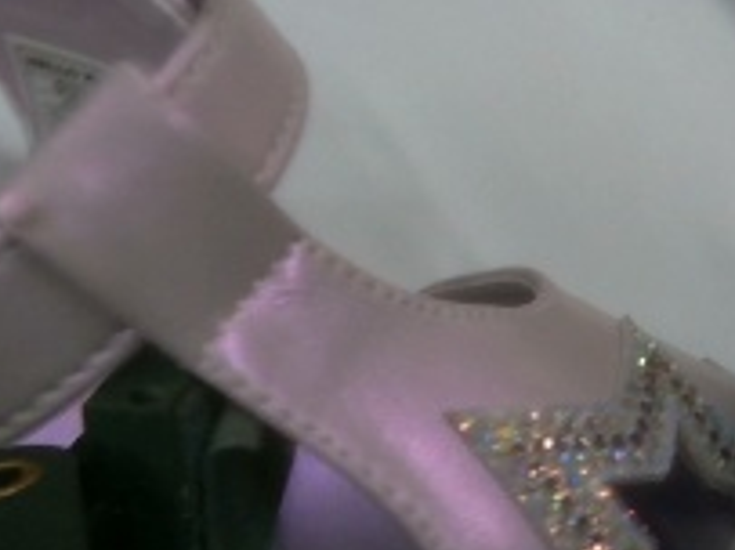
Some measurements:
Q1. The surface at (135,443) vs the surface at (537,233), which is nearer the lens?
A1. surface at (135,443)

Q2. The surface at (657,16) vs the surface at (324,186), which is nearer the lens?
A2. surface at (324,186)

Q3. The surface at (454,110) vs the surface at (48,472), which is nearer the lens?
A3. surface at (48,472)

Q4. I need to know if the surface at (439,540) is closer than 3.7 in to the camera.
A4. yes

